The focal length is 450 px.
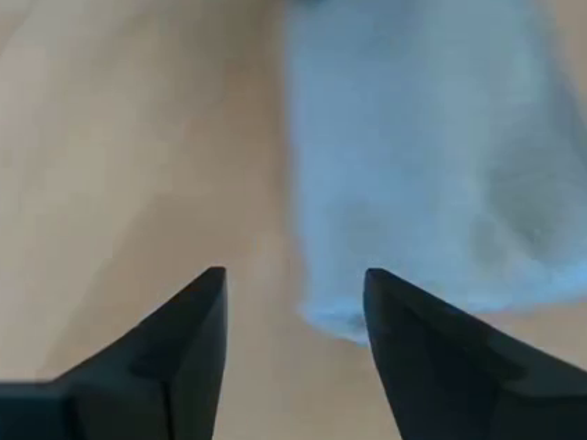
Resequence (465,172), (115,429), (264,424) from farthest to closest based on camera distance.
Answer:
(465,172)
(264,424)
(115,429)

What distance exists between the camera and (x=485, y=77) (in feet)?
0.680

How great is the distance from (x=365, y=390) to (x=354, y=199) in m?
0.074

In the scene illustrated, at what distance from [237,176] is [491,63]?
0.407 feet

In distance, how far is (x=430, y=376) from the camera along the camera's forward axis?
0.079 metres

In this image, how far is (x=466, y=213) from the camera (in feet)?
0.625

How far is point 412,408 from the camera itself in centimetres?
8.5

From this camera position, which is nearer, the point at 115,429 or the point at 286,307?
the point at 115,429

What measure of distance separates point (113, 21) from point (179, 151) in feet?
0.236

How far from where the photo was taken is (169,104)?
19.1 cm

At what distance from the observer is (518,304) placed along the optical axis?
7.39 inches

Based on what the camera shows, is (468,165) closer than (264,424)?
No

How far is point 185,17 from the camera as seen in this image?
0.202 meters

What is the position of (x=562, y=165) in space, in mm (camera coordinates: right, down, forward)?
(112, -23, 202)

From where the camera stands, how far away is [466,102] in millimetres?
203

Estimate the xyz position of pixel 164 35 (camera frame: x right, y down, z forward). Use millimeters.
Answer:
(-59, -84, 199)

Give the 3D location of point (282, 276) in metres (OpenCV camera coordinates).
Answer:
(-0.005, 0.023, 0.180)

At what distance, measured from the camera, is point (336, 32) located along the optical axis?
206 mm

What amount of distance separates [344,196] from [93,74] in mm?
122

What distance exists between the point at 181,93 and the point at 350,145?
77mm

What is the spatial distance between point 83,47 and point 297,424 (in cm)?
18.3

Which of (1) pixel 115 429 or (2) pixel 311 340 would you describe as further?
(2) pixel 311 340

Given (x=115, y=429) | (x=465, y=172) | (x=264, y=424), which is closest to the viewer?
(x=115, y=429)
